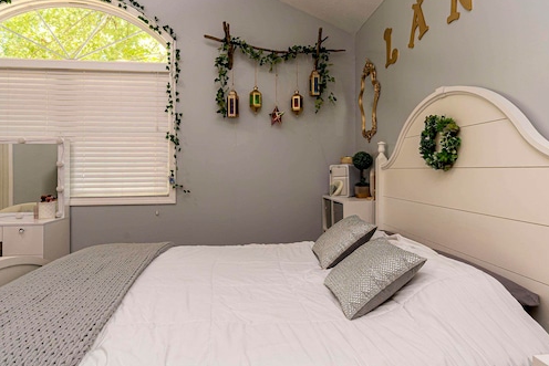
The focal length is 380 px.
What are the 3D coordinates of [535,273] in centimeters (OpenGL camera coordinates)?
(88, -31, -123)

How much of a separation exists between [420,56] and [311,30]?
54.3 inches

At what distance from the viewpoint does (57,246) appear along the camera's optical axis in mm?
3043

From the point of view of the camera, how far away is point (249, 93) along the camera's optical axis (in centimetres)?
328

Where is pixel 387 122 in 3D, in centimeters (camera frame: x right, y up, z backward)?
(82, 44, -267)

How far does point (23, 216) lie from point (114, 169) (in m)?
0.75

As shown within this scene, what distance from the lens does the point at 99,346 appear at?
1.08 meters

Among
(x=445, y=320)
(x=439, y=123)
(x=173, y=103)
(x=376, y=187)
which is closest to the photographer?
(x=445, y=320)

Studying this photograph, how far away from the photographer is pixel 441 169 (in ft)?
5.90

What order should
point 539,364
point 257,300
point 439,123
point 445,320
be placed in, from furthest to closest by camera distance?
point 439,123 → point 257,300 → point 445,320 → point 539,364

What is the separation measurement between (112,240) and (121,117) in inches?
41.0

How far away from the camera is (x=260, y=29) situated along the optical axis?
327 centimetres

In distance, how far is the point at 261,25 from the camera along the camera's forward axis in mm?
3269

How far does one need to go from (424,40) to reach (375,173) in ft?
3.02

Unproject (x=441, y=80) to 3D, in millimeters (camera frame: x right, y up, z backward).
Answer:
(873, 538, -1941)

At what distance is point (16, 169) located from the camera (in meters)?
3.10

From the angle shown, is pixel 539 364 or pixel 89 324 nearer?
pixel 539 364

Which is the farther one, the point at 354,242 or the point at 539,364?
the point at 354,242

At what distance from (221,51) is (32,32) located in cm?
160

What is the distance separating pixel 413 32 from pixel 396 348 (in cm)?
190

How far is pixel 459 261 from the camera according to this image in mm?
1501

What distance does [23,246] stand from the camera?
286 centimetres

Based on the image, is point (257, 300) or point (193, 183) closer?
point (257, 300)
